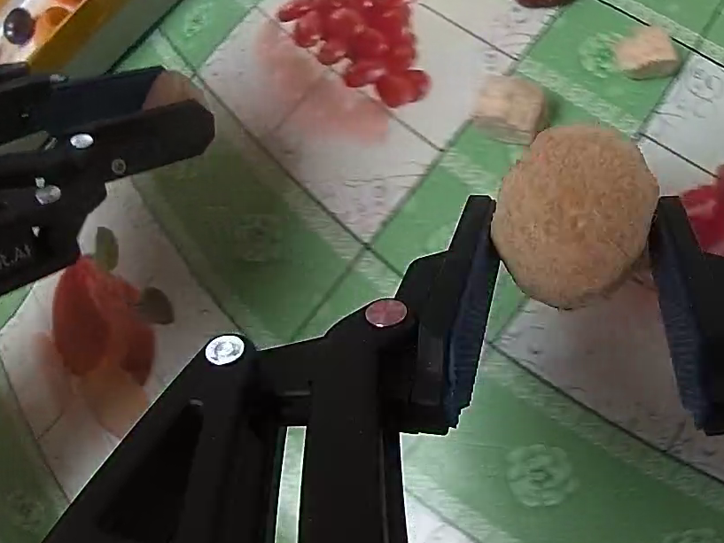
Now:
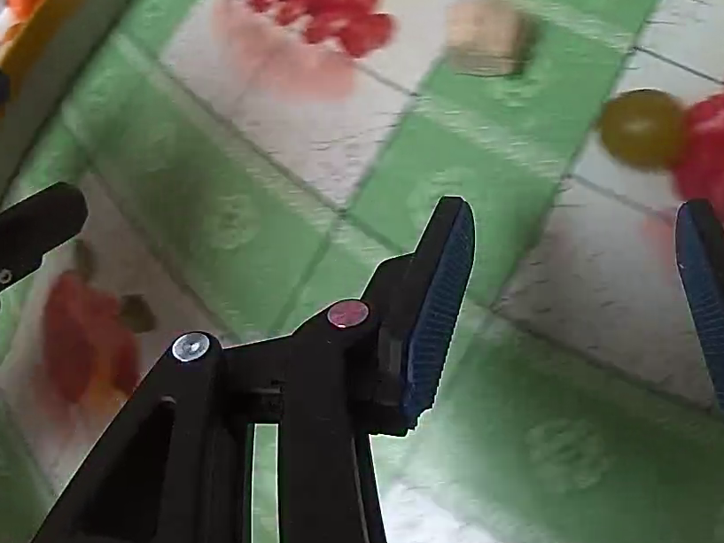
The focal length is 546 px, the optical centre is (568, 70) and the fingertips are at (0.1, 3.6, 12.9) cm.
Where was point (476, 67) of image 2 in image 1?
[500, 135]
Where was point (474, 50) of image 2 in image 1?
[502, 123]
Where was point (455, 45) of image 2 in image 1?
[486, 115]
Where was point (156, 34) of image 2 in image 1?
[198, 47]
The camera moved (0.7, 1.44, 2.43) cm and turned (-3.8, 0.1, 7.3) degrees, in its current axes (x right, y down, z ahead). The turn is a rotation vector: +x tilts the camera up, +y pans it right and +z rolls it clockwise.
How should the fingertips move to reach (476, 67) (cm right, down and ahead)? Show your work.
Same point in image 1: (500, 135)
Lens distortion: small
With the camera's turn undone = (500, 135) rotated by (3.8, -0.1, -7.3) degrees = (506, 107)
Parallax in y = 107 - 67 = 40 px
Pixels from centre = 107 - 70 = 37 px
Depth = (focal length * move down - pixels from centre * move ahead) / parallax = (546 * 1.44 - 37 * 2.43) / 40 = (786.24 - 89.91) / 40 = 696.33 / 40 = 17.4 cm
Right of the camera = (x - centre x) * depth / focal length = (476 - 568) * 17.4 / 546 = -2.9 cm
Down from the camera = (y - centre y) * depth / focal length = (67 - 70) * 17.4 / 546 = -0.1 cm
From the fingertips = (right, down, depth) - fingertips = (-2.9, -0.1, 17.4) - (0.1, 3.6, 12.9) = (-3.0, -3.7, 4.5) cm
Would the fingertips close on that exact spot? no
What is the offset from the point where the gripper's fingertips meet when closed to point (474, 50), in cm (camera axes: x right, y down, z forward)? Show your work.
Same point in image 1: (502, 123)
Lens distortion: small
With the camera's turn undone = (502, 123) rotated by (3.8, -0.1, -7.3) degrees = (506, 95)
Parallax in y = 95 - 50 = 45 px
Pixels from centre = 95 - 70 = 25 px
Depth = (focal length * move down - pixels from centre * move ahead) / parallax = (546 * 1.44 - 25 * 2.43) / 45 = (786.24 - 60.75) / 45 = 725.49 / 45 = 16.1 cm
Right of the camera = (x - centre x) * depth / focal length = (474 - 568) * 16.1 / 546 = -2.8 cm
Down from the camera = (y - centre y) * depth / focal length = (50 - 70) * 16.1 / 546 = -0.6 cm
From the fingertips = (right, down, depth) - fingertips = (-2.8, -0.6, 16.1) - (0.1, 3.6, 12.9) = (-2.9, -4.2, 3.2) cm
Would the fingertips close on that exact spot? no
